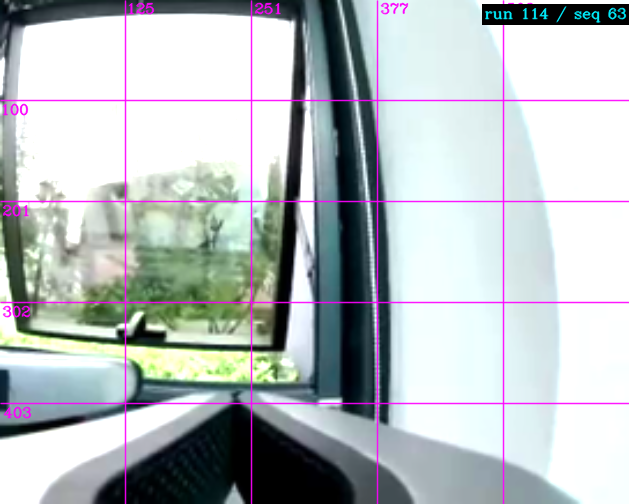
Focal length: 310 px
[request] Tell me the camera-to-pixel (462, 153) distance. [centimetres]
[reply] 27.6 centimetres
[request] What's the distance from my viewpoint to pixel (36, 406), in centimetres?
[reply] 9.5 centimetres
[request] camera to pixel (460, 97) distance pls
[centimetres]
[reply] 27.1 centimetres
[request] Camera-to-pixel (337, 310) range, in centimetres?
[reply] 41.8 centimetres
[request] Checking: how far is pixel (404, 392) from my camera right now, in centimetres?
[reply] 35.3 centimetres
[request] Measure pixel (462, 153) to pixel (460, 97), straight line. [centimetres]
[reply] 5.3 centimetres
